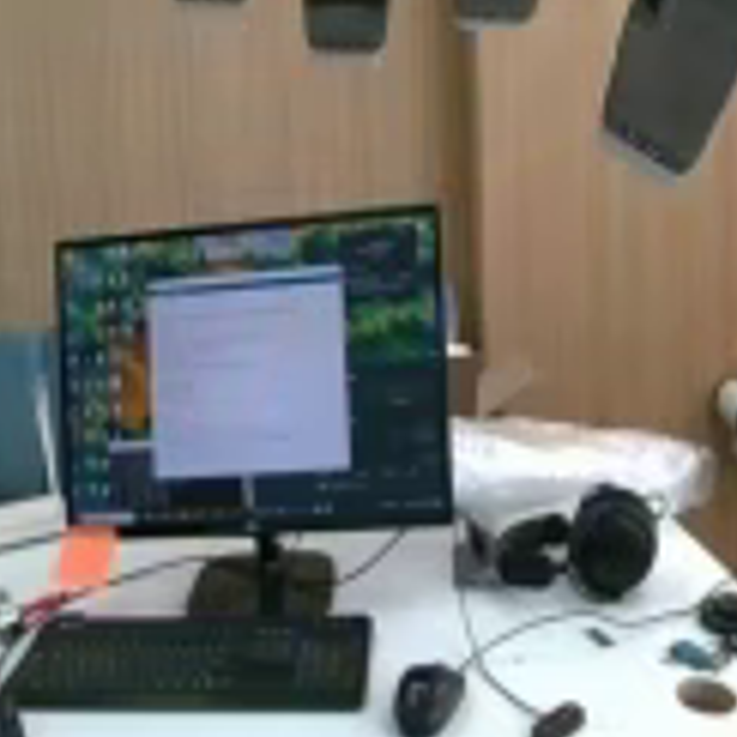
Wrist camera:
Query: Camera distance of the surface at x=280, y=196? In feet, please. Leave out the unit.
Result: 8.9
Query: How far into the scene is the surface at x=220, y=63, counting from the camera? In feet, please. Leave out the unit.
Result: 8.6
Query: Could you estimate how far the surface at x=27, y=238 is from the camera? In feet, please. Leave out the unit.
Result: 8.7
Query: Tell me how far into the scene the surface at x=661, y=262 sits, measured from the camera. In feet, please. Leave out the unit.
Result: 8.8
Query: Estimate the distance from the camera to the surface at x=214, y=214. In feet, please. Leave out the unit.
Result: 8.8
Query: Depth reading at the surface at x=582, y=413? In feet, please. Leave out the unit.
Result: 8.8
Query: Has the surface at x=196, y=214 got more than 4 feet of space between it and the camera?
Result: Yes.
